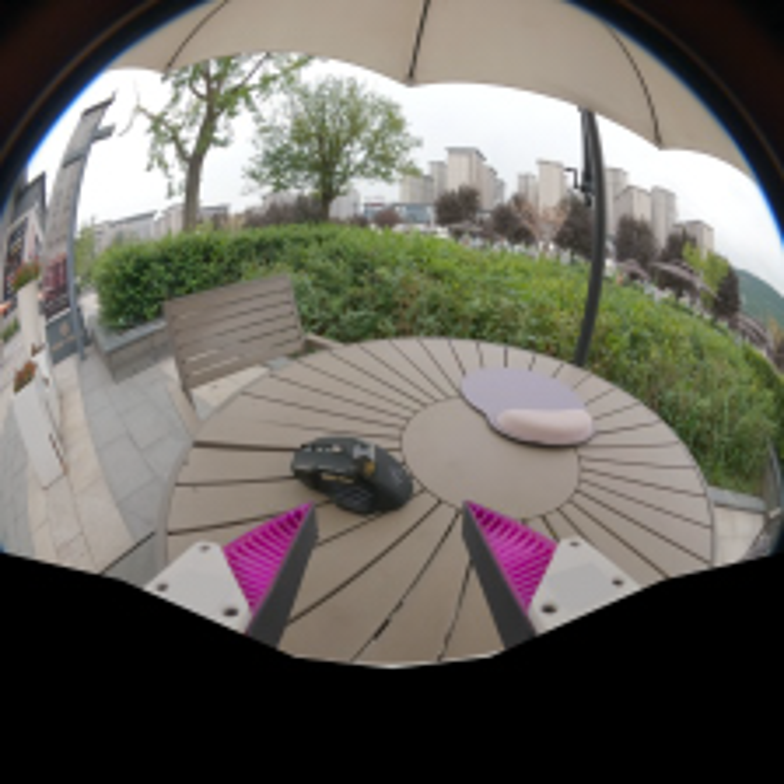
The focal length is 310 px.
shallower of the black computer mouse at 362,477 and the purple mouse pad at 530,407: The black computer mouse.
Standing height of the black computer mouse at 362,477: 3.6 centimetres.
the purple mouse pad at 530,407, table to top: 2.9 centimetres.
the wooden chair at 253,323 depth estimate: 95.0 centimetres.
